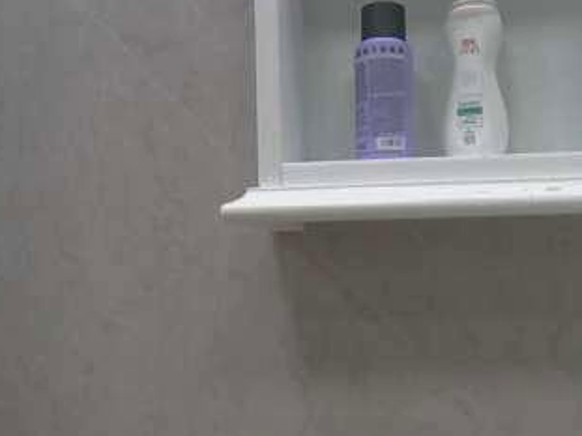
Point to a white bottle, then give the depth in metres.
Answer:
[470,62], 0.550 metres

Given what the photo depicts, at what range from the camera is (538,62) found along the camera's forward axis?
62.1 cm

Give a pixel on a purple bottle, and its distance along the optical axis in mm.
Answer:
(382,81), 568 mm

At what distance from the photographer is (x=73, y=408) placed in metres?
0.664

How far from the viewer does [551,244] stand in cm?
58.7

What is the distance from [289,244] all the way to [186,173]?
11.1cm

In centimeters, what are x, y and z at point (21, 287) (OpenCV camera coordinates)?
(-24.0, 6.4, 68.5)

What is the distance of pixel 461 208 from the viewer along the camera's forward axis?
50.2 centimetres

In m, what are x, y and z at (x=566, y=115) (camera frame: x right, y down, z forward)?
(0.230, -0.086, 0.612)

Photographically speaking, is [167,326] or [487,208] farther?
[167,326]

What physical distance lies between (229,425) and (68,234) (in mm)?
222

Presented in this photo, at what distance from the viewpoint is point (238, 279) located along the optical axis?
64.2 centimetres

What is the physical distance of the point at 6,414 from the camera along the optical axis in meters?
0.677

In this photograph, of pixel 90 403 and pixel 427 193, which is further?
pixel 90 403

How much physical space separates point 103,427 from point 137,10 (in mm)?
368

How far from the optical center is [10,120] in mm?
703

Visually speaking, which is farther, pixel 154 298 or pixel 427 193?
pixel 154 298

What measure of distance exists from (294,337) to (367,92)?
0.211m

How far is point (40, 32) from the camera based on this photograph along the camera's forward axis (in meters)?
0.705
